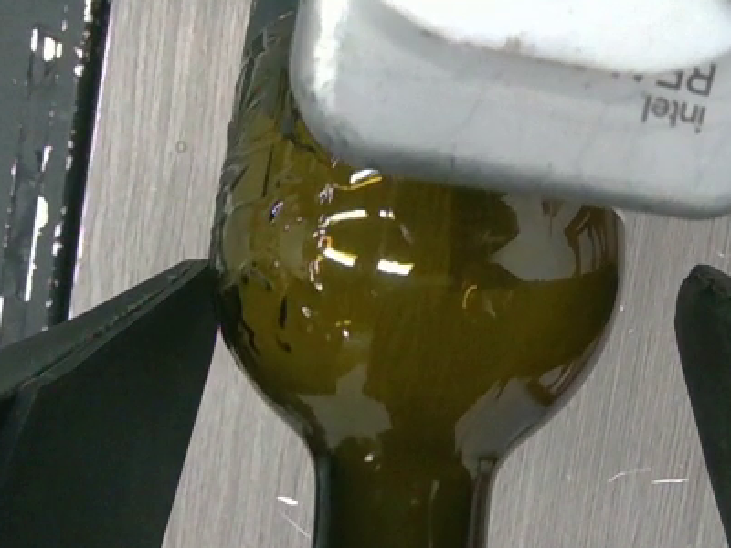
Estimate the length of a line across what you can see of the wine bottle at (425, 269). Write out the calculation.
Actual span ≈ 6.2 cm
Opposite edges: (213, 235), (615, 300)
Span in pixels = √((615 - 213)² + (300 - 235)²) = 407 px
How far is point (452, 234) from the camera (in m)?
0.106
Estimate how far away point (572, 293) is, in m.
0.114
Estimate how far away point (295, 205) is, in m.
0.111
